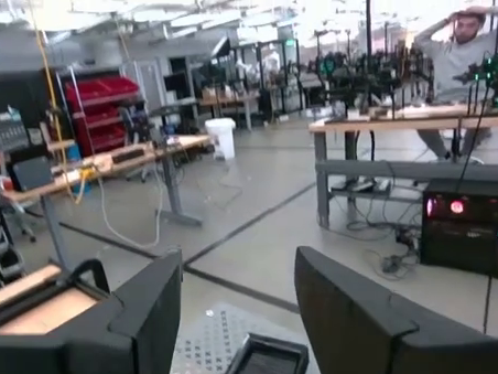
Operator: Report the distance the square black mini plate @ (267, 370) lies ahead of the fingertips along the gripper's heading.
Robot: ~15.3 centimeters
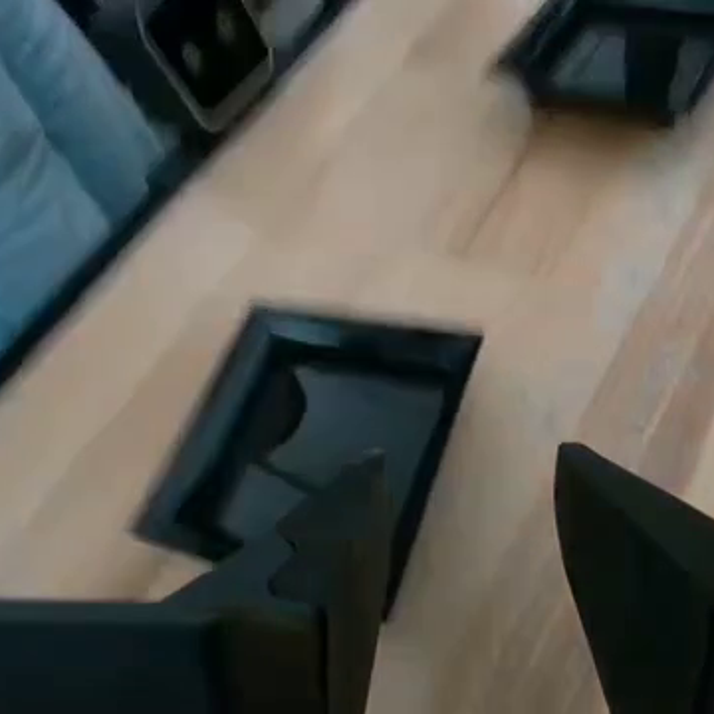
Operator: Report the distance the black mini plate @ (625, 56) lies ahead of the fingertips along the gripper's heading.
Robot: ~11.2 centimeters
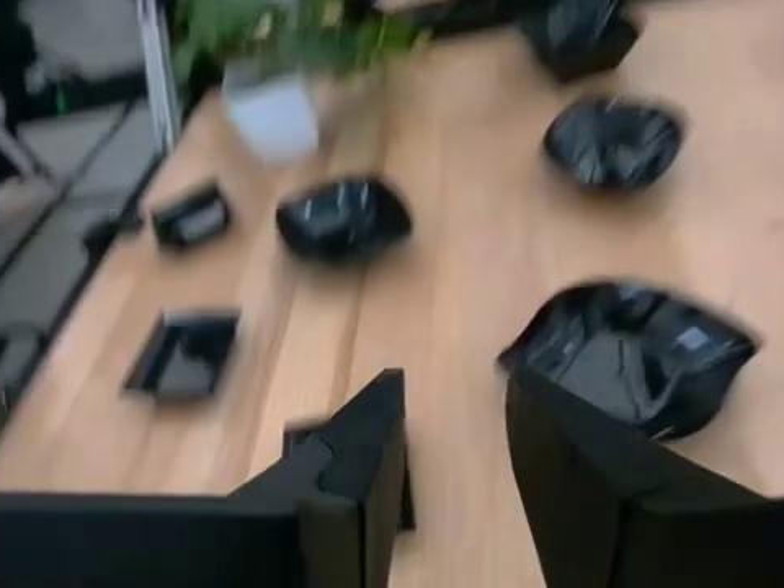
Operator: Report the distance the black mini plate @ (177, 369) lies ahead of the fingertips along the gripper's heading.
Robot: ~18.7 centimeters
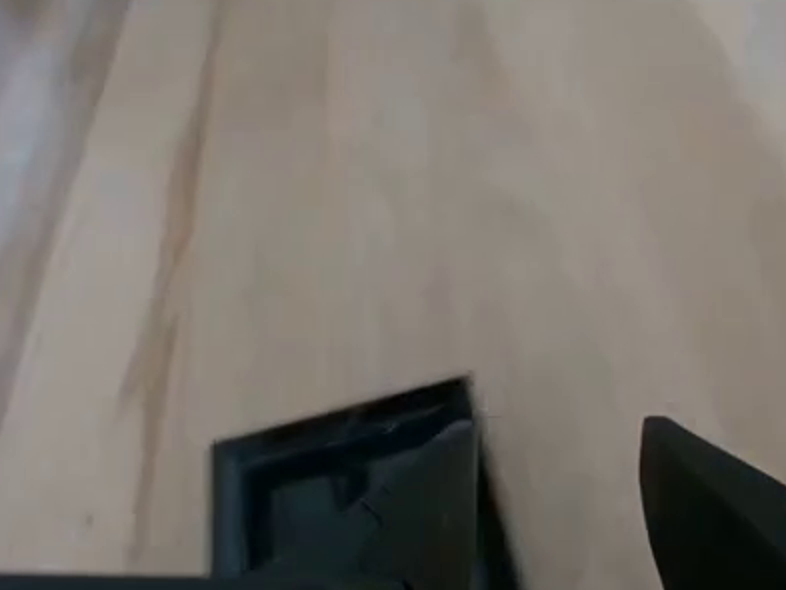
Operator: Report the distance the square black mini plate @ (295, 471) lies ahead of the fingertips along the gripper's heading.
Robot: ~3.7 centimeters
